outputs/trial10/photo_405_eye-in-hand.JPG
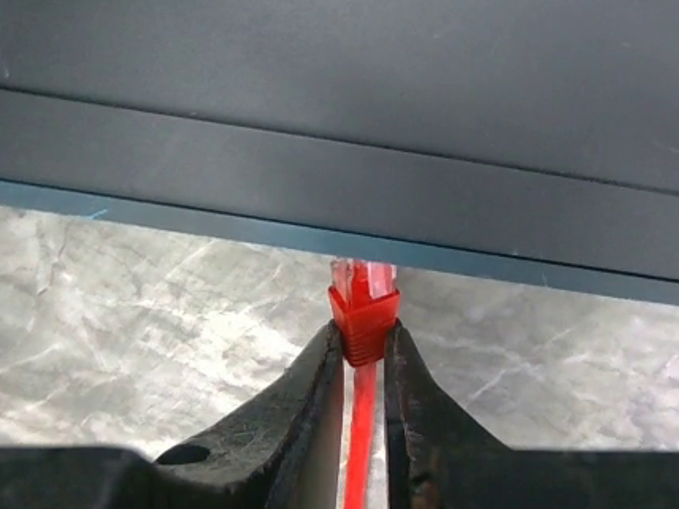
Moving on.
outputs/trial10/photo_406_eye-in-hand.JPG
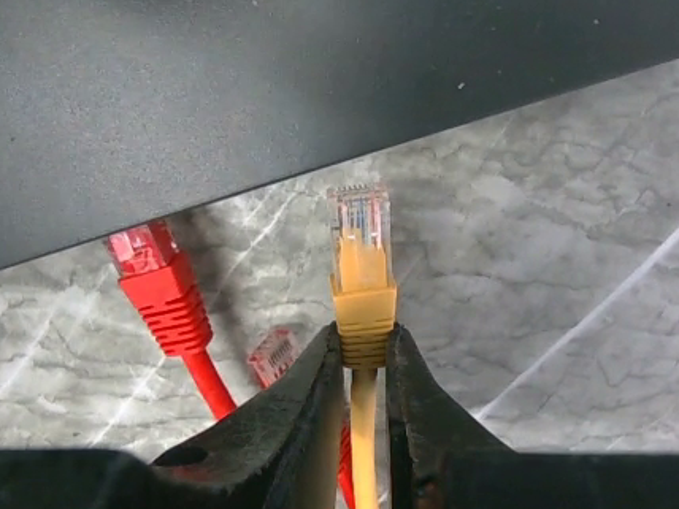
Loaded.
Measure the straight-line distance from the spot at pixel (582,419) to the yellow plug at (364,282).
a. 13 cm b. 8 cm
b
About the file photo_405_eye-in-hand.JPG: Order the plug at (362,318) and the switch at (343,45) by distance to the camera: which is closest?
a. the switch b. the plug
a
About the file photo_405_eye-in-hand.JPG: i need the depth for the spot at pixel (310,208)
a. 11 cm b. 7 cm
a
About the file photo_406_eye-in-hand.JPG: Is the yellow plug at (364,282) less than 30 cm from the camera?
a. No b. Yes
b
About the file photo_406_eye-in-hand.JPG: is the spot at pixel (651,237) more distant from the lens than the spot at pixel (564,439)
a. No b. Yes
a
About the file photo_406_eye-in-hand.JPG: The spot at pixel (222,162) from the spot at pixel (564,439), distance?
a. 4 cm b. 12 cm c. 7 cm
b
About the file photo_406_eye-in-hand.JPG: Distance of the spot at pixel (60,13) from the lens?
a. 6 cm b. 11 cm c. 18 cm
b
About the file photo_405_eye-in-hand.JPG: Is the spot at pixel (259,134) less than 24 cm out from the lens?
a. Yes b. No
a
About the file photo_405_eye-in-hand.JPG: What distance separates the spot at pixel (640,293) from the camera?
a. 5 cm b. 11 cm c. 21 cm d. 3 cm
b
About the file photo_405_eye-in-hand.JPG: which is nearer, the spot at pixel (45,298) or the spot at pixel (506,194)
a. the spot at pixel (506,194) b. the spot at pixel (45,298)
a
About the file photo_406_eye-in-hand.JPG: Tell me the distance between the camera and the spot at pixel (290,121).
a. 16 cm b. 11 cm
b
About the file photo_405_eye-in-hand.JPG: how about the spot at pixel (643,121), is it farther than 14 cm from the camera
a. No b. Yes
a
